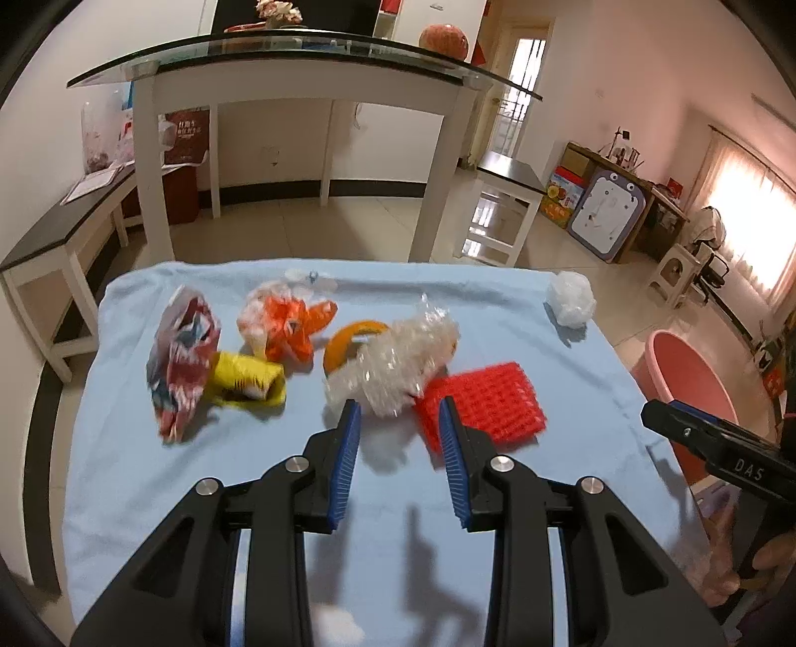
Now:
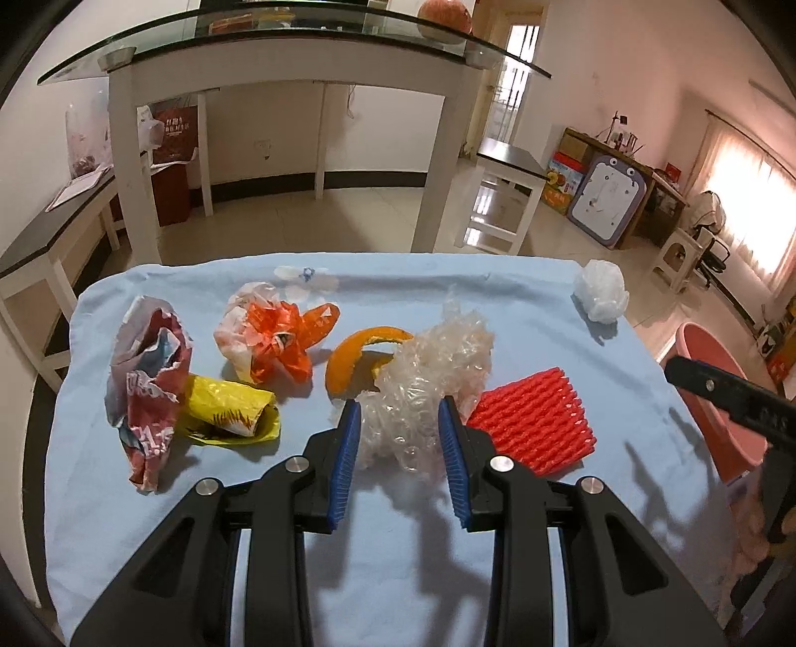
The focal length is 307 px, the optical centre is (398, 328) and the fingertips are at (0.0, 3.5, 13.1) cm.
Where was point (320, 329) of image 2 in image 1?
[321, 320]
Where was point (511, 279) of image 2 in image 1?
[487, 287]
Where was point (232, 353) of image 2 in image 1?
[251, 335]
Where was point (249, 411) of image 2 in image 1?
[264, 377]
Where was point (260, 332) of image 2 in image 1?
[274, 319]
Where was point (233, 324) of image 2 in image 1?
[252, 313]
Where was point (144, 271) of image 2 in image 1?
[171, 267]
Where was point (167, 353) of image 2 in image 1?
[199, 332]
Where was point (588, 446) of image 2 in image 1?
[538, 423]
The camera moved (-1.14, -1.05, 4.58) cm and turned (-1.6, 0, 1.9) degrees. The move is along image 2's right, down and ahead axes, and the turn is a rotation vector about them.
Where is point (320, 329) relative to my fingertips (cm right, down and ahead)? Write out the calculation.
Same point in image 1: (321, 320)
Lens distortion: small
With the camera's turn undone = (321, 320) rotated by (1.6, 0, -1.9) degrees = (321, 314)
Disparity in y = 314 - 329 = -15 px
Pixels from centre = 314 - 328 = -14 px
Depth = (focal length * move down - pixels from centre * move ahead) / disparity = (307 * (-1.05) - (-14) * 4.58) / (-15) = (-322.35 - (-64.12)) / (-15) = -258.23 / (-15) = 17.2 cm
Right of the camera = (x - centre x) * depth / focal length = (320 - 398) * 17.2 / 307 = -4.4 cm
Down from the camera = (y - centre y) * depth / focal length = (329 - 328) * 17.2 / 307 = 0.1 cm
Offset = (right, down, depth) - fingertips = (-4.4, 0.1, 17.2) - (0.0, 3.5, 13.1) = (-4.4, -3.4, 4.1) cm
Would the fingertips close on that exact spot? no
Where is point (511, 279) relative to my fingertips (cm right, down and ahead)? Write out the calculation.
Same point in image 1: (487, 287)
Lens distortion: too large to triangulate
Estimated depth ≈ 26.5 cm
Right of the camera ≈ 10.3 cm
Down from the camera ≈ -4.5 cm
Offset = (right, down, depth) - fingertips = (10.3, -4.5, 26.5) - (0.0, 3.5, 13.1) = (10.3, -8.0, 13.4) cm
Would the fingertips close on that exact spot? no
